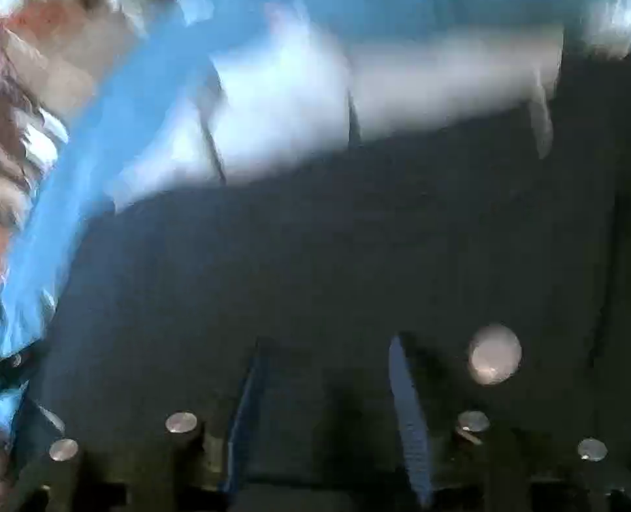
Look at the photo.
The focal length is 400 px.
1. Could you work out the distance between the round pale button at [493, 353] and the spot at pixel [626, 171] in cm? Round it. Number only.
8
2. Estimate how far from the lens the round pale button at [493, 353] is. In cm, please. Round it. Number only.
11
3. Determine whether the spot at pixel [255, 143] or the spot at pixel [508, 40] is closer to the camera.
spot at pixel [508, 40]
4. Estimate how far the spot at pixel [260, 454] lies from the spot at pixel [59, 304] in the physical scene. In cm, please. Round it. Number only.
33
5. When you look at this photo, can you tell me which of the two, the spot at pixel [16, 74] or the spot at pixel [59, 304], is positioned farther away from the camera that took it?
spot at pixel [16, 74]
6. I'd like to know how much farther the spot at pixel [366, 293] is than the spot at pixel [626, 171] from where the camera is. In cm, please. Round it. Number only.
5
